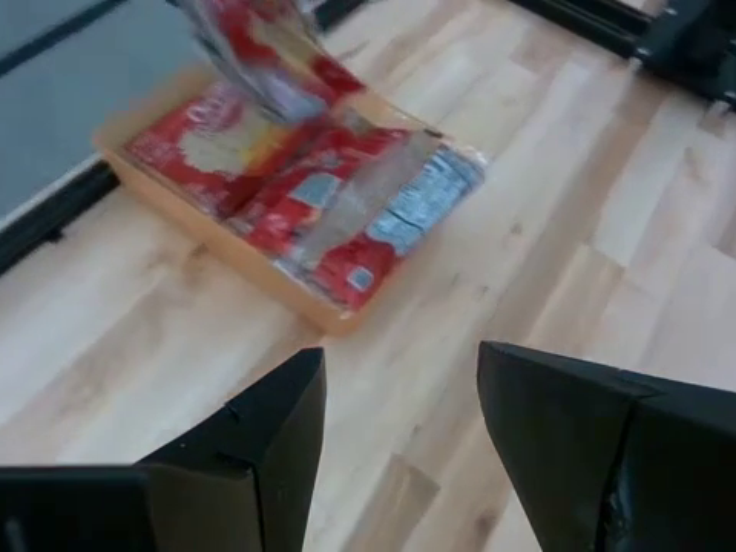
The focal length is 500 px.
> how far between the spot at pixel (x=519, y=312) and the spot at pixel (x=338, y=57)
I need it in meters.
0.36m
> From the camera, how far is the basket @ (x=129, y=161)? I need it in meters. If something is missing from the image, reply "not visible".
0.40m
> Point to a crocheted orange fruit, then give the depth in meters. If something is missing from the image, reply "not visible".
not visible
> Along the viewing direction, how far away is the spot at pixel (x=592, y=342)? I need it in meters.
0.43m
